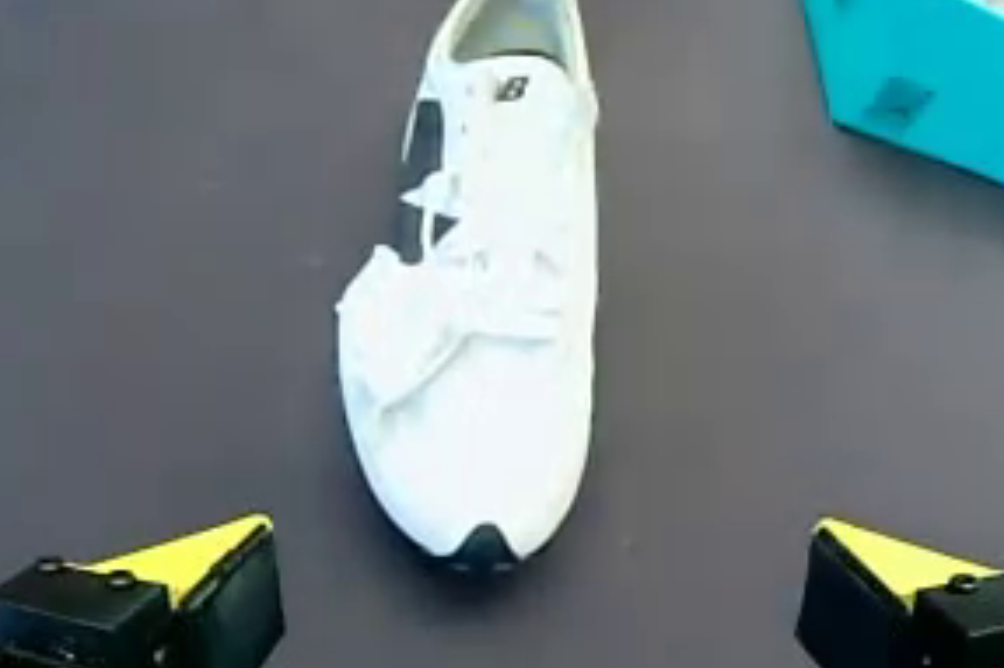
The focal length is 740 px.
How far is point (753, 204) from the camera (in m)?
0.444
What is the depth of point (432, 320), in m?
0.270
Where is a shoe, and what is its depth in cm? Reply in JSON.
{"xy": [470, 316], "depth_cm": 27.1}
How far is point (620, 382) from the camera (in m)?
0.355
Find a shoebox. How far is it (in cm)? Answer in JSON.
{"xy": [928, 71], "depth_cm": 45.5}
